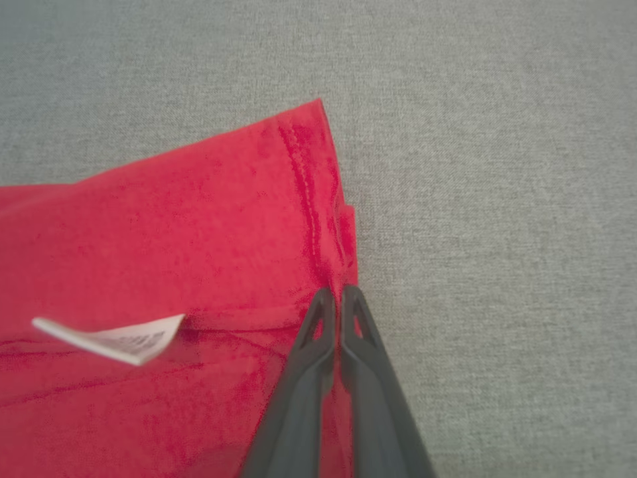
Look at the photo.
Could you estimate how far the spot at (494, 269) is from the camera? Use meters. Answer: 0.121m
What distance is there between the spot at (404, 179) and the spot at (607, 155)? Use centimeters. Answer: 9.6cm
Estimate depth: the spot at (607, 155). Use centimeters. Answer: 14.2cm
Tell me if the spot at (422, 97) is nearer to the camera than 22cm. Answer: yep
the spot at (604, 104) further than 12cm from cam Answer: yep
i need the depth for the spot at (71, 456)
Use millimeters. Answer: 95mm
